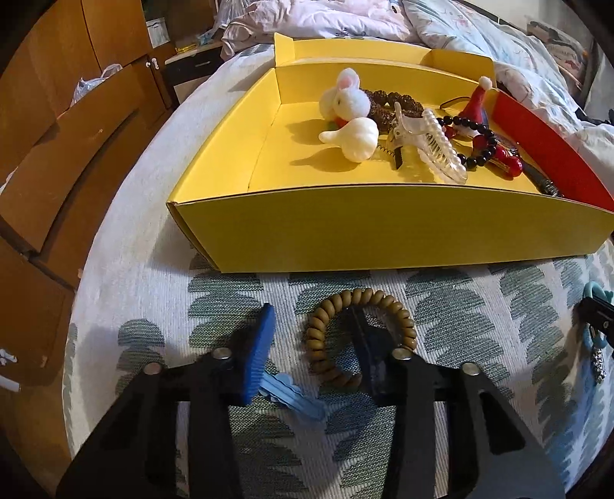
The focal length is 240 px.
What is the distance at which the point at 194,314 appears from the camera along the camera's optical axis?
0.119 meters

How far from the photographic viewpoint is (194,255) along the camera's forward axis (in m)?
0.140

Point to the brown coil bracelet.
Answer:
(361, 297)

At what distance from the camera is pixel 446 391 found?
0.198 ft

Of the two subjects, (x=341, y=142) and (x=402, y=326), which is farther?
(x=341, y=142)

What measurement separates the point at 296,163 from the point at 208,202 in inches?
4.20

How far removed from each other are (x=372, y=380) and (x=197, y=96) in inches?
18.13

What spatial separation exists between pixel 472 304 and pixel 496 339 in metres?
0.028

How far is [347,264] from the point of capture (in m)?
0.113

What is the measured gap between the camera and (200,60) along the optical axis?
3.011 feet

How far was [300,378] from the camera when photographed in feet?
0.339

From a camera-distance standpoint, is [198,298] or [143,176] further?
[143,176]

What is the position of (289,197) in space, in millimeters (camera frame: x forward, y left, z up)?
(81, 6, 18)

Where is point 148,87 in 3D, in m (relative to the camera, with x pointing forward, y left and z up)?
(0.889, 0.923, 0.937)

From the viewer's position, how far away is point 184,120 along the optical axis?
265mm

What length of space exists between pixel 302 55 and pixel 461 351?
0.554m

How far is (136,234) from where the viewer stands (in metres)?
0.155

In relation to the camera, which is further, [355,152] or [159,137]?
[159,137]
